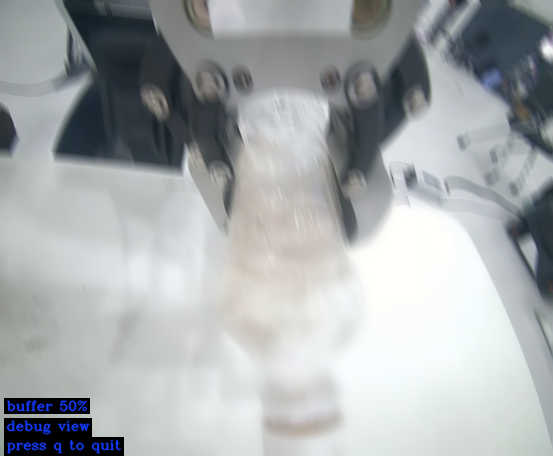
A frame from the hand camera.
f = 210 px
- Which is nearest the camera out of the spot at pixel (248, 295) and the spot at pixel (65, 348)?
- the spot at pixel (248, 295)
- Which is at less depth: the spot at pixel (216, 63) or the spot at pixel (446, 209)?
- the spot at pixel (216, 63)
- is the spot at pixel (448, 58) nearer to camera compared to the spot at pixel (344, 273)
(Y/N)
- N
